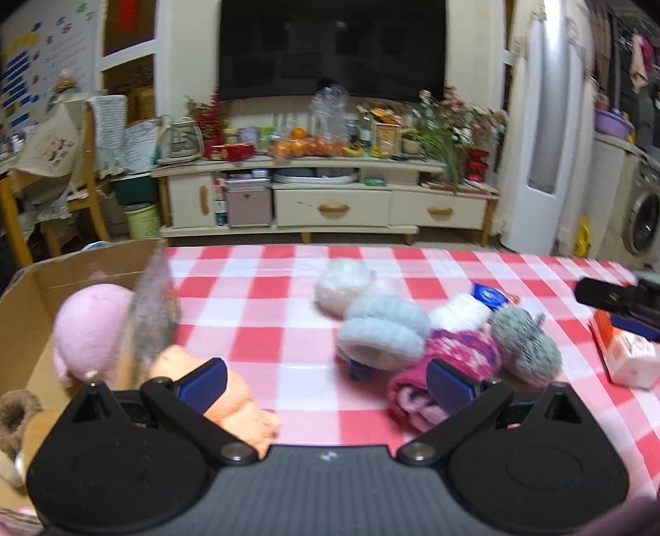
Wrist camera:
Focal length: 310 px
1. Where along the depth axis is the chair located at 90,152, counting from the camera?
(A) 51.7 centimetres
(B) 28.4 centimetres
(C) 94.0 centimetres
(C)
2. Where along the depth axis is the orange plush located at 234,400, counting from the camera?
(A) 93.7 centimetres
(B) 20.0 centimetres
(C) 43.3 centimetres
(B)
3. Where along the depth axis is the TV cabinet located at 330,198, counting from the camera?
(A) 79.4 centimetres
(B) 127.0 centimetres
(B)
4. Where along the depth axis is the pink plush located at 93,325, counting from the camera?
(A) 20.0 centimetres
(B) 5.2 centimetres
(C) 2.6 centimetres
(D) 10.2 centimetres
(A)
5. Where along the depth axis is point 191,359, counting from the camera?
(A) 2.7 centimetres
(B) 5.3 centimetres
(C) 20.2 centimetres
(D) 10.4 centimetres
(C)
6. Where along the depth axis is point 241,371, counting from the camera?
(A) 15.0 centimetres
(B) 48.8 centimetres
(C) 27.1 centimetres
(C)
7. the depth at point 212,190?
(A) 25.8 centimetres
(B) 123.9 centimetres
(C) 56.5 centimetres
(B)
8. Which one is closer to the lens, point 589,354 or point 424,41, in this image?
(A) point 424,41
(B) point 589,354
(B)
